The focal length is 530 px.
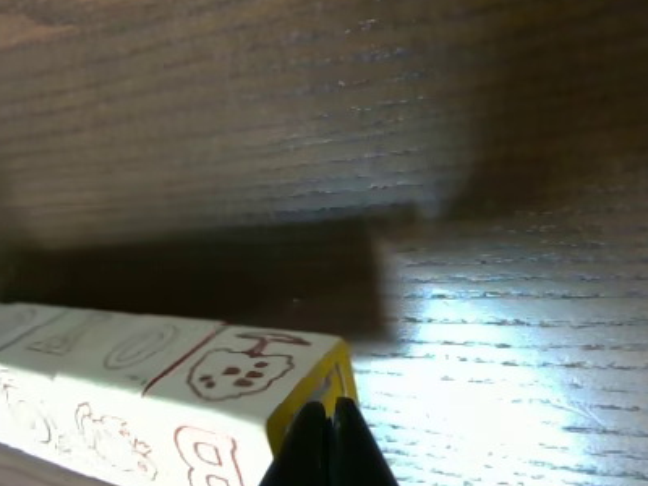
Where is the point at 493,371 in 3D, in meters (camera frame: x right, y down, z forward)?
(0.040, 0.030, 0.123)

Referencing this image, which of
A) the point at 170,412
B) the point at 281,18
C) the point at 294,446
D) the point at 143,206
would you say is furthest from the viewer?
the point at 143,206

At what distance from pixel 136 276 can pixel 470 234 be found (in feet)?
0.316

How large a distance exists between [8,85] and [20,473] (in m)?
0.149

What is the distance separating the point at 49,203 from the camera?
15.8 cm

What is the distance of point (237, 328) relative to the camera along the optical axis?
0.388 feet

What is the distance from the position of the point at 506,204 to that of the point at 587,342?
35mm

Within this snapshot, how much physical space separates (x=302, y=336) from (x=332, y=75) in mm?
58

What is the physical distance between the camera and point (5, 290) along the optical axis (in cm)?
17.7

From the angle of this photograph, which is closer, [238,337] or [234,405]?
[234,405]

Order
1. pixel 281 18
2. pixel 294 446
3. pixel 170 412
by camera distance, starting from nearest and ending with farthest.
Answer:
pixel 294 446, pixel 170 412, pixel 281 18

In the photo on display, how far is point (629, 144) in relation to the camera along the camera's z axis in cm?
10.2

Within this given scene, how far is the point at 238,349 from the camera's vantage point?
11.0cm

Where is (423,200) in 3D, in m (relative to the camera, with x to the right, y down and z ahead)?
(0.022, -0.010, 0.119)

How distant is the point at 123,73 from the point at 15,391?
0.273ft

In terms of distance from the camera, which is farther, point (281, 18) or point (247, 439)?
point (281, 18)

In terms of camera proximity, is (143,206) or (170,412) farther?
(143,206)

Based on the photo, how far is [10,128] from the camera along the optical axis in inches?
6.14

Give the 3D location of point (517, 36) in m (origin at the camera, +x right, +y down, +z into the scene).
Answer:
(0.038, -0.040, 0.104)

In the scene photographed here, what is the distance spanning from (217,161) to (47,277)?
7.8 centimetres

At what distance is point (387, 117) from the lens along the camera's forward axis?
0.117 metres

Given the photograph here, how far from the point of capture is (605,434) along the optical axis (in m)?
0.118

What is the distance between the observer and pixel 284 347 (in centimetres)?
10.8
